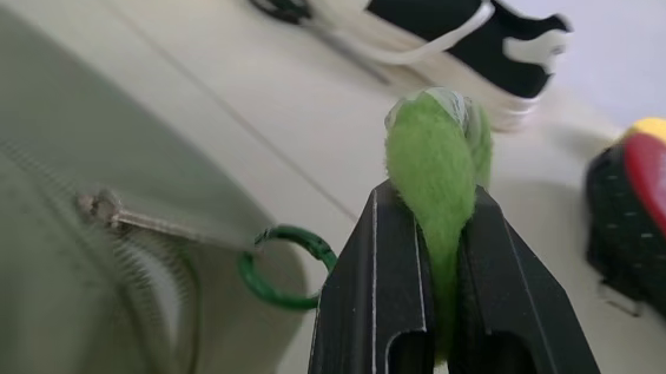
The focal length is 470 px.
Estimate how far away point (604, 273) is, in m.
0.37
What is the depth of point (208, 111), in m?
0.34
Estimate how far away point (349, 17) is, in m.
0.43
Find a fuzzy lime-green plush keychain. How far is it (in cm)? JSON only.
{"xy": [439, 144], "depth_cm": 7.7}
